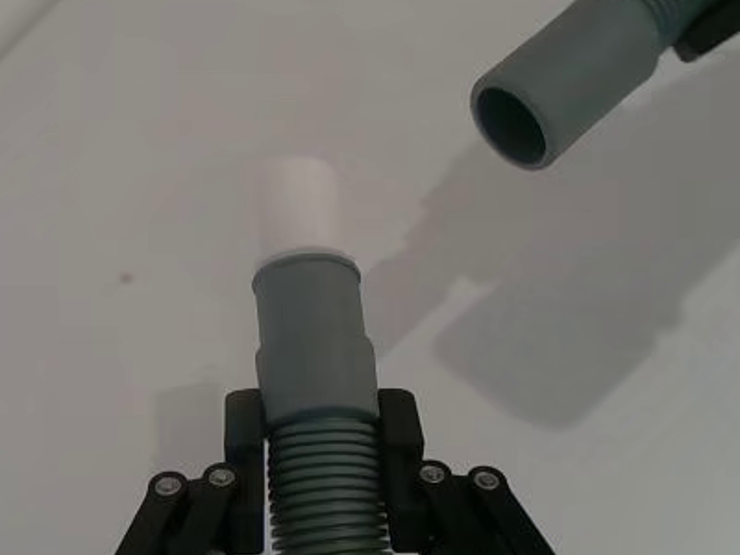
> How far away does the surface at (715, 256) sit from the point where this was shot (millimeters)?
330 mm
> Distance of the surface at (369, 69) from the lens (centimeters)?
41.8 cm
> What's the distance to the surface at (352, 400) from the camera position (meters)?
0.166 m
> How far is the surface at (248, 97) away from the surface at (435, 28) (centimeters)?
11.7 cm
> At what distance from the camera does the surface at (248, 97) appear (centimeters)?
41.0 cm
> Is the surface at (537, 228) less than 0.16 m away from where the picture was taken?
no
